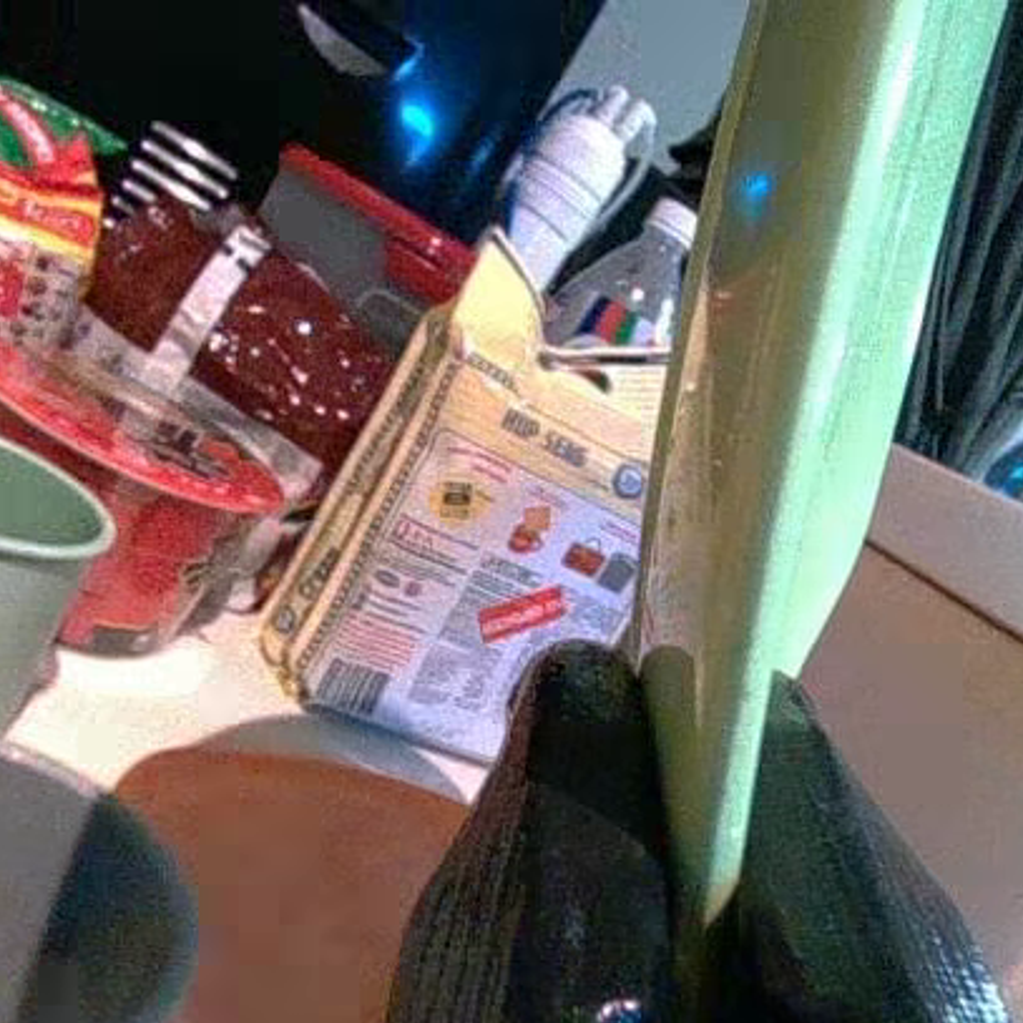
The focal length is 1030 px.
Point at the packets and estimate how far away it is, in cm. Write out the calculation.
Position in the image: (473, 566)
Edges: (384, 726), (577, 371)
Apparent size = sqrt((577 - 384)**2 + (726 - 371)**2) = 404 px
True size ~ 18.5 cm
Depth = focal length * true size / apparent size = 1030 * 18.5 / 404 = 47.2 cm
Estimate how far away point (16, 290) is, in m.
0.435
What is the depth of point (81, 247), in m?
0.448
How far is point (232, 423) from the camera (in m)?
0.476
